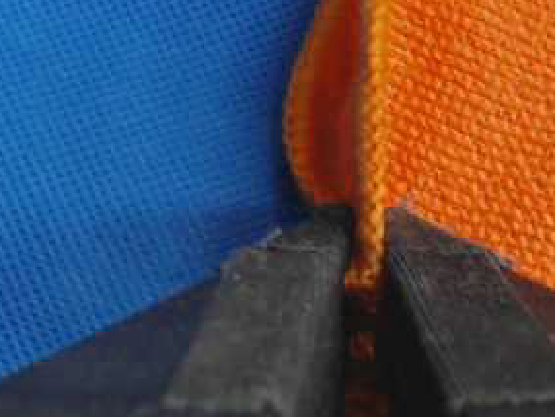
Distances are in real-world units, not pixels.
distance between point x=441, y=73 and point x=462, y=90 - 4mm
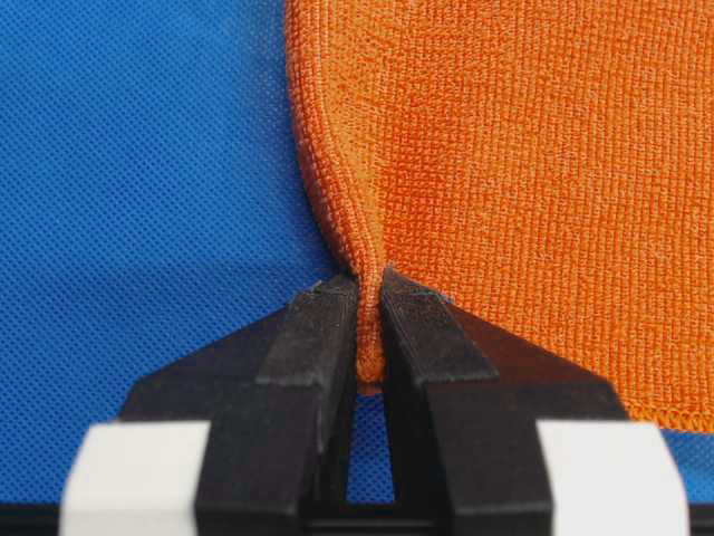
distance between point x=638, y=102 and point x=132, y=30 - 119mm
